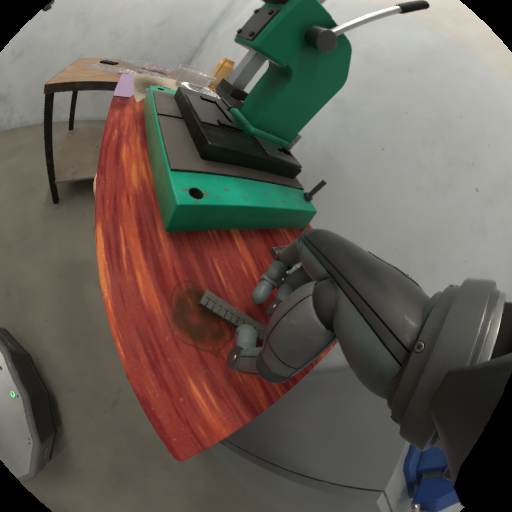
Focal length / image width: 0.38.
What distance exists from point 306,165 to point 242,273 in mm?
468

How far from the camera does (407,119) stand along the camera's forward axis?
11.97 inches

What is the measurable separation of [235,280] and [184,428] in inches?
6.59

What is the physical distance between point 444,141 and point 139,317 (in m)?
0.64

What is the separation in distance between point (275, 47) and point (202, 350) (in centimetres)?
37.5

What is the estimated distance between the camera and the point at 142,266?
0.17 metres

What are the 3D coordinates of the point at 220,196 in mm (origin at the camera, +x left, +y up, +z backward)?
(40, 67, -214)

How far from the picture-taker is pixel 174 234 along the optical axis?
8.23 inches

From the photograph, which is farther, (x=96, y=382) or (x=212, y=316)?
(x=96, y=382)

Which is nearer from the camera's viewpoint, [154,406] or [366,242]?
[154,406]

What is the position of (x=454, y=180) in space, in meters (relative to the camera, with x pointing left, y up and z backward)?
(-0.454, 0.173, -0.261)

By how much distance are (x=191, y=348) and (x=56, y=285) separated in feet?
2.92

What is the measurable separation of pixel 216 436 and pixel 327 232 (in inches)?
7.69

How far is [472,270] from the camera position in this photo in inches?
10.00

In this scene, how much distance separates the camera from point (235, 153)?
23.8 centimetres

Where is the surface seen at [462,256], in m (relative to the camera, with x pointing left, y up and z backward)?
(-0.474, -0.001, -0.273)

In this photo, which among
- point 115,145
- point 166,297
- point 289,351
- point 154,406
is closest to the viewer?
point 289,351

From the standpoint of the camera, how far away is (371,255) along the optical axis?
8.7 centimetres

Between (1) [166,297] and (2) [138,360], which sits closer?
(2) [138,360]

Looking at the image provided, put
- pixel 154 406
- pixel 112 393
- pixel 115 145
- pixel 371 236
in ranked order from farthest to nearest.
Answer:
pixel 112 393 > pixel 371 236 > pixel 115 145 > pixel 154 406

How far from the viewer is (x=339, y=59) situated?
188 mm

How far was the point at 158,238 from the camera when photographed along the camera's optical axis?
194 mm

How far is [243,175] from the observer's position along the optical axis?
259 millimetres
